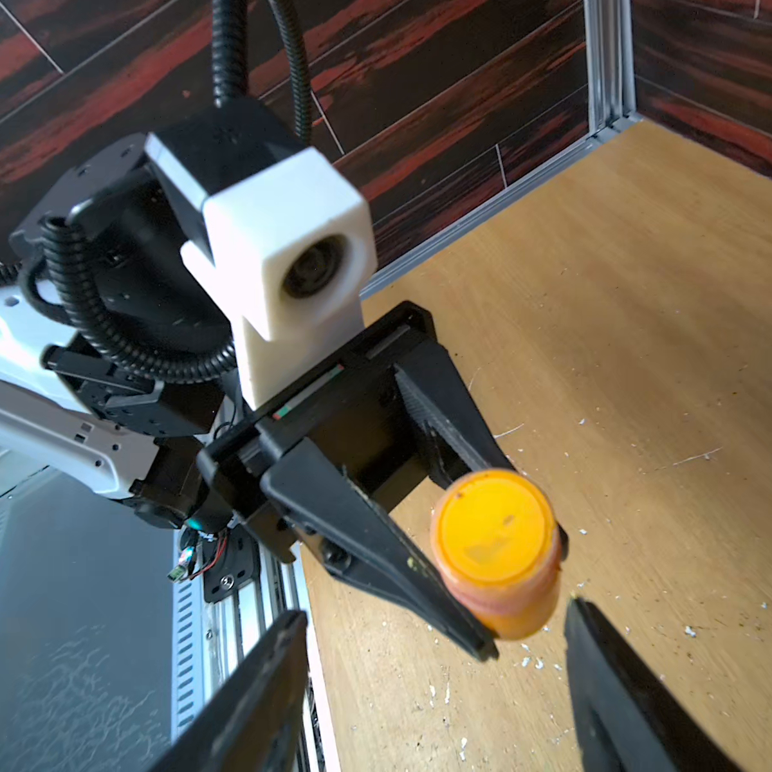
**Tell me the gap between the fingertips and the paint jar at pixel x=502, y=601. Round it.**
1 in

